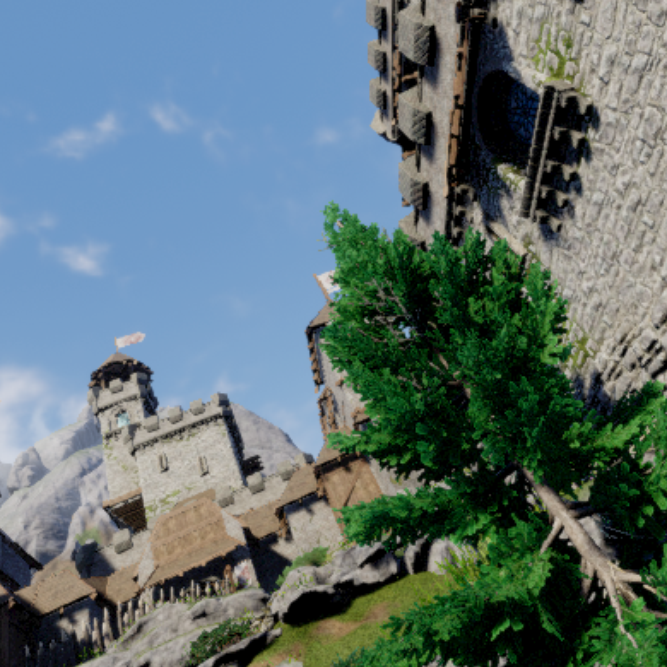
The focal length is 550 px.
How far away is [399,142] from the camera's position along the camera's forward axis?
1421 inches

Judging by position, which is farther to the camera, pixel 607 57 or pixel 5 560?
pixel 5 560

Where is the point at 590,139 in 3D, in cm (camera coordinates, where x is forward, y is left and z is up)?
(1261, -650, 491)

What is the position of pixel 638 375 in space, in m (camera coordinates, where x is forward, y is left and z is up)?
(13.30, -7.95, -1.09)

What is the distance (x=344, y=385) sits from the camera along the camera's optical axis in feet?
125

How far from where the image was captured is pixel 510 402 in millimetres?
4151

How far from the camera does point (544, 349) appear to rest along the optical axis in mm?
5089

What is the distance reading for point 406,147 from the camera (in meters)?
31.3

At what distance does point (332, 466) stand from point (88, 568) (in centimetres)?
2838

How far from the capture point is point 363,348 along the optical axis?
565 cm

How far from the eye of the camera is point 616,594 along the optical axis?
4.06m

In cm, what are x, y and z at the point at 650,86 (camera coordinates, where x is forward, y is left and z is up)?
(1042, -680, 530)

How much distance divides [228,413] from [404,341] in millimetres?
65139

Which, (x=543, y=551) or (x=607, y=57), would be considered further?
(x=607, y=57)

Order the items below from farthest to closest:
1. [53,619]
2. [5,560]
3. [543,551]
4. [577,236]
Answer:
[5,560] > [53,619] > [577,236] > [543,551]

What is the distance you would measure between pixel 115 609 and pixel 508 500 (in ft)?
130

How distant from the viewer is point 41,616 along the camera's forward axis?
3609cm

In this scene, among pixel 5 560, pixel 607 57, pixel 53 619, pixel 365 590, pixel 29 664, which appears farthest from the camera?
pixel 5 560

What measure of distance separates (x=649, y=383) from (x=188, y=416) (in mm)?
67021

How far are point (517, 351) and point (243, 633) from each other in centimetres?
2133

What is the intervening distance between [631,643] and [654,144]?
10.9 m

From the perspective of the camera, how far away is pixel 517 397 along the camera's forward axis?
407 centimetres

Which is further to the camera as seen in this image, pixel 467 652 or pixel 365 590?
pixel 365 590
